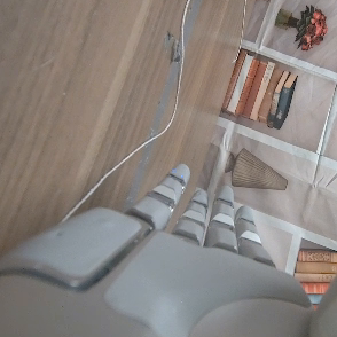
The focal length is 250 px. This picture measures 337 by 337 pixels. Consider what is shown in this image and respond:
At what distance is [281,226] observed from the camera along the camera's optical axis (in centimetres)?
48.0

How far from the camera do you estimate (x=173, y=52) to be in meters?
0.273

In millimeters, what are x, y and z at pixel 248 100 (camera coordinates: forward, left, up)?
(538, -172, 137)

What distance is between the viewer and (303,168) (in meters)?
0.485

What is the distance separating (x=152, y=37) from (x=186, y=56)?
0.267 feet

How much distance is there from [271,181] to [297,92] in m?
0.190

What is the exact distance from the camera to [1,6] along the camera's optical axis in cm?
12.9

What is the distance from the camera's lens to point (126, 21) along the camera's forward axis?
0.649ft

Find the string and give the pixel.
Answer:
(133, 152)

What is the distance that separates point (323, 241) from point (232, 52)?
39.7 centimetres

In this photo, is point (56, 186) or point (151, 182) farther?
point (151, 182)

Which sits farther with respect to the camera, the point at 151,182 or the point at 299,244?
the point at 299,244

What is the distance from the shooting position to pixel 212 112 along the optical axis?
484 millimetres

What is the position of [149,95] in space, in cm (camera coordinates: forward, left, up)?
(25.2, 1.4, 6.0)

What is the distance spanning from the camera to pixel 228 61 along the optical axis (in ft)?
1.621

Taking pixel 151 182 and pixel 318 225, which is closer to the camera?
pixel 151 182

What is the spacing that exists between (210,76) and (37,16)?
30.3 cm

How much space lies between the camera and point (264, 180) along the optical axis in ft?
1.651
